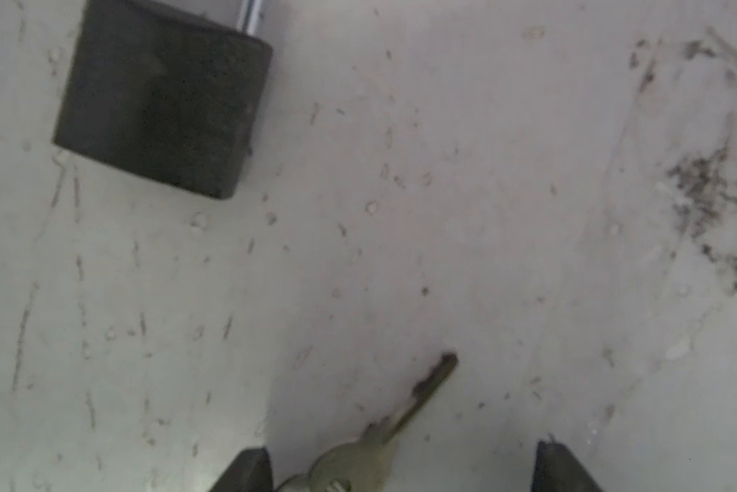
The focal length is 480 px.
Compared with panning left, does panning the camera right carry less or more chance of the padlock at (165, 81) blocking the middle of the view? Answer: less
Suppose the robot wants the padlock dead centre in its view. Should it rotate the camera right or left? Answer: left
